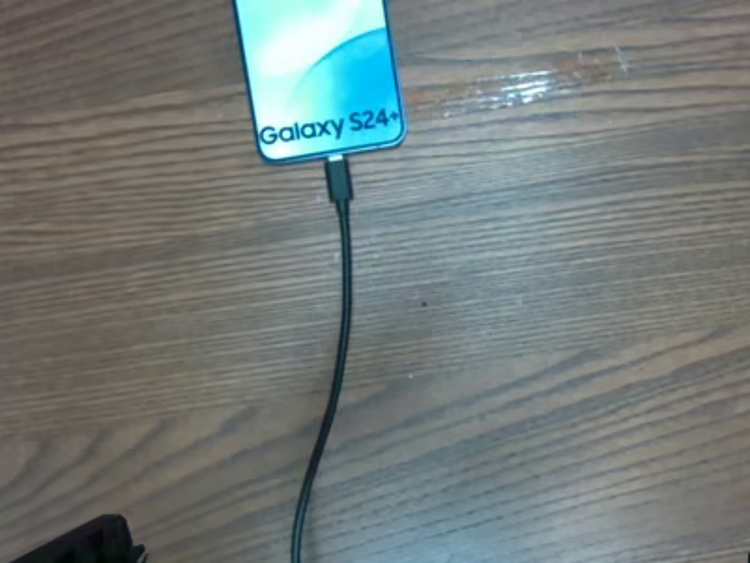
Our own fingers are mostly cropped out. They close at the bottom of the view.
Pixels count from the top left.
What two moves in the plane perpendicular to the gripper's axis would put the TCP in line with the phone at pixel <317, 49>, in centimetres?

5.7 centimetres left, 6.8 centimetres up

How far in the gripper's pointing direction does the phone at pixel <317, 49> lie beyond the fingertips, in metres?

Around 0.260 metres

